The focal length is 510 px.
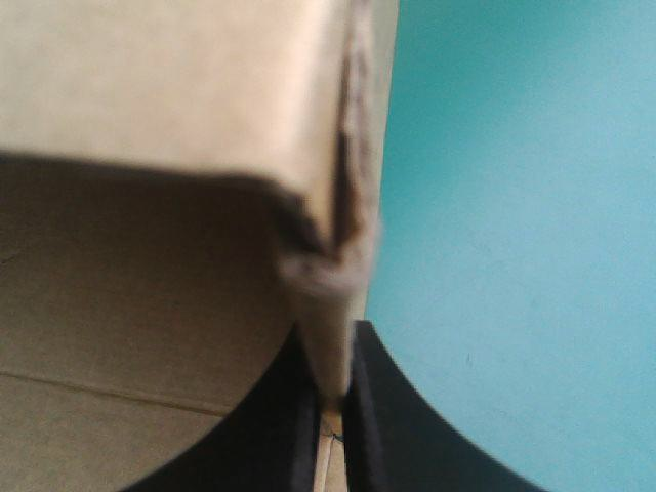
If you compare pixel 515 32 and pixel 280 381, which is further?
pixel 515 32

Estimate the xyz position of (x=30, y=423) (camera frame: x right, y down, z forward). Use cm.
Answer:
(-11.4, 7.8, 19.7)

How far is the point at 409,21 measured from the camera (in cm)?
28.4

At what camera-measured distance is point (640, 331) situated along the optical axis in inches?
8.22

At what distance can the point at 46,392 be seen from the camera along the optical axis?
0.656 feet

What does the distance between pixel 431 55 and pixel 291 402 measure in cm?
23.3

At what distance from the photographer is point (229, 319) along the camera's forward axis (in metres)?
0.202

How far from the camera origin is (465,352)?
20.9cm

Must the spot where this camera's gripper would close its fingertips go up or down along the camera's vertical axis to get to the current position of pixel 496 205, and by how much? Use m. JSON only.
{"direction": "up", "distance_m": 0.040}

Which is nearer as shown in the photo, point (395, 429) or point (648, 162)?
point (395, 429)

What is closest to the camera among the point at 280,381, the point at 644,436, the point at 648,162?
the point at 280,381

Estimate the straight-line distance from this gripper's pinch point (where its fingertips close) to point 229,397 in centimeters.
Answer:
9.0

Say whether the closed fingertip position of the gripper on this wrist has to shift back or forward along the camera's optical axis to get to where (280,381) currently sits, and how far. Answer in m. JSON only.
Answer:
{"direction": "back", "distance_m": 0.034}

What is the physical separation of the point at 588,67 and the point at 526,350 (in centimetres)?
15.4

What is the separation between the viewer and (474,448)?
0.071 meters

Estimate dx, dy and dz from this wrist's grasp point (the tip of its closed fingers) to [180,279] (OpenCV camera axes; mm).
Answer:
(-61, -9, 85)

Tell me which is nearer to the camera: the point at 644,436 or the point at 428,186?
the point at 644,436

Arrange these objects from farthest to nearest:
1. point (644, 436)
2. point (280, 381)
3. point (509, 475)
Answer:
point (644, 436)
point (280, 381)
point (509, 475)

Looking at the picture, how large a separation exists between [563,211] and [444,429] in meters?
0.184

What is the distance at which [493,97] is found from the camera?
0.260m

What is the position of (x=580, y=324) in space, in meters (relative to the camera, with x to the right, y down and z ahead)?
(0.105, 0.042, 0.211)

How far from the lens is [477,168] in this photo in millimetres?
244

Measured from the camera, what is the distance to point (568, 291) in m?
0.217

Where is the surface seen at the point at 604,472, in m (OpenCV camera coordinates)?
(0.102, 0.092, 0.189)

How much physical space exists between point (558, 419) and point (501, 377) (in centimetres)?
2.5

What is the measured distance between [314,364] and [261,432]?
0.076 ft
